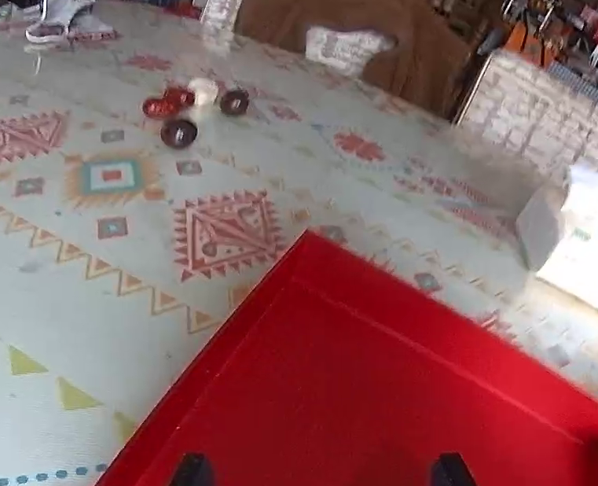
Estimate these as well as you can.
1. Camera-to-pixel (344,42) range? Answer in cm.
Pixel (344,42) sits about 81.0 centimeters away.
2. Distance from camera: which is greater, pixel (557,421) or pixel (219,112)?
Pixel (219,112) is deeper.
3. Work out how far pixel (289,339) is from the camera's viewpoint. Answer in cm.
Depth: 23.9 centimeters.
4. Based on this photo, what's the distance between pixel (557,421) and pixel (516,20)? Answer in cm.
Somewhere around 267.7 centimeters.
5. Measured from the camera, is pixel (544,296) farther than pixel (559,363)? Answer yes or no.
yes
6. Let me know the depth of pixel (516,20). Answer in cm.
It's roughly 229.5 centimeters from the lens.
